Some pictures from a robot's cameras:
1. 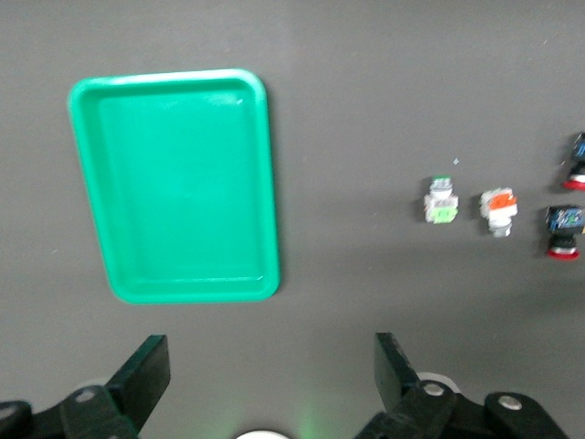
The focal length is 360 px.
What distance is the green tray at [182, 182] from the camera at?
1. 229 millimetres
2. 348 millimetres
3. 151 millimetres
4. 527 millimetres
4
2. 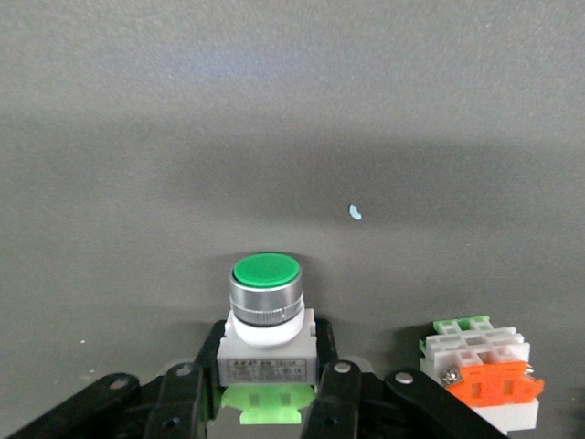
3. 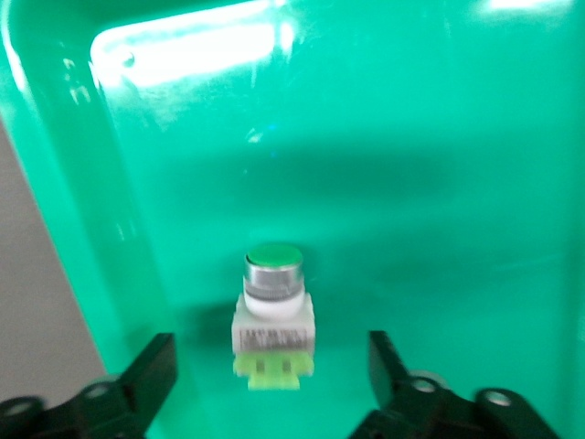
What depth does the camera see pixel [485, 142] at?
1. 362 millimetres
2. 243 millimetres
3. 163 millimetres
3
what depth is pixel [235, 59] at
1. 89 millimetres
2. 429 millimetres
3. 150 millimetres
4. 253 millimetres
3
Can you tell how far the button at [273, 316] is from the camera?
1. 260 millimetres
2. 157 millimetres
2
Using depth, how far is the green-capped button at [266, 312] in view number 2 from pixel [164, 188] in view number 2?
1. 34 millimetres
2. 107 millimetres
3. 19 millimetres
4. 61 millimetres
4
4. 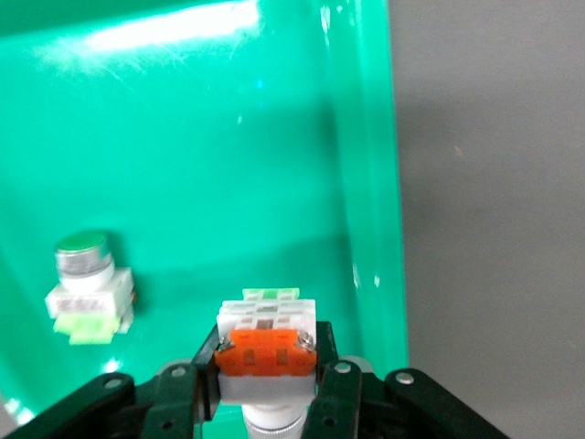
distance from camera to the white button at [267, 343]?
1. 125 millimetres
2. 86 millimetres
1
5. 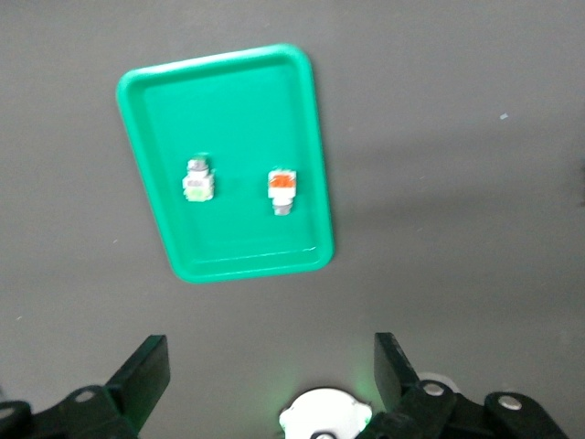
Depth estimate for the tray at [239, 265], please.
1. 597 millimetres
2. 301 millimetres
1
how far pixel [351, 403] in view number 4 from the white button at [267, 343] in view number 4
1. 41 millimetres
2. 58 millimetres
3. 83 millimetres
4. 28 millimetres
1
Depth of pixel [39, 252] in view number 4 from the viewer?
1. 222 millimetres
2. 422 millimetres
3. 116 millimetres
1
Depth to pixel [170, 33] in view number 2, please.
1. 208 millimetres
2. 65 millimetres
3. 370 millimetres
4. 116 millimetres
4
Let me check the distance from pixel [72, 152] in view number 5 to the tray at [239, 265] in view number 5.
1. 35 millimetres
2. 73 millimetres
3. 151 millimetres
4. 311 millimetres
4
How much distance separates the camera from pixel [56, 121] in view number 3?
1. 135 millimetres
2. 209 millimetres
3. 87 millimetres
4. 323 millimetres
1
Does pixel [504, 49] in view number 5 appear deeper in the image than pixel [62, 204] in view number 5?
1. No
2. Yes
1
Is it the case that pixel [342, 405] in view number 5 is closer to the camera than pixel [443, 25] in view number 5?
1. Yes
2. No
2
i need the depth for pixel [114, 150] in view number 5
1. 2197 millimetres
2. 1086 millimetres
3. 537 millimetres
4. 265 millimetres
3
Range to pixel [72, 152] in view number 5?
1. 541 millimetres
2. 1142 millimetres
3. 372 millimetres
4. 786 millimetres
1
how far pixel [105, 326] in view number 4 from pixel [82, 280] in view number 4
33 millimetres
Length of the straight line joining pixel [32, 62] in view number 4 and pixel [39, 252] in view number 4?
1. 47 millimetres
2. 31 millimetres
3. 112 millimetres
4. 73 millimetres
3
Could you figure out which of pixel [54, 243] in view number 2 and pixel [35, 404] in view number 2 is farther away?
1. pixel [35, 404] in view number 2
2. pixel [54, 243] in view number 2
1
